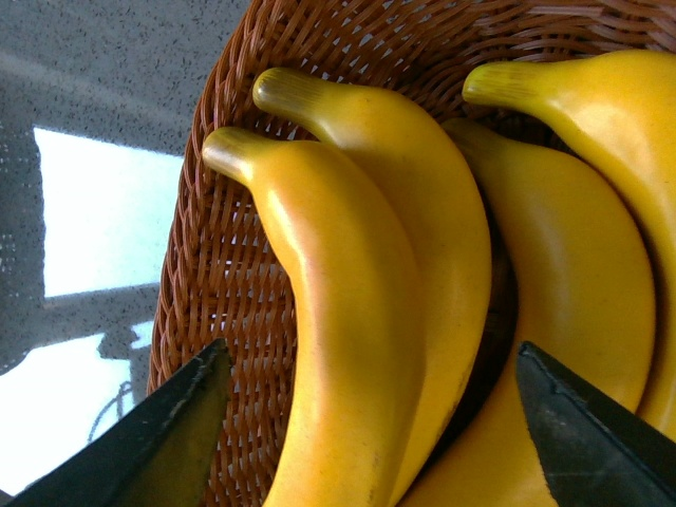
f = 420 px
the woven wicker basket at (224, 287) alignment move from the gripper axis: Left 5.7 cm and down 3.1 cm.
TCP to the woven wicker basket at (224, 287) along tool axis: 7.4 cm.
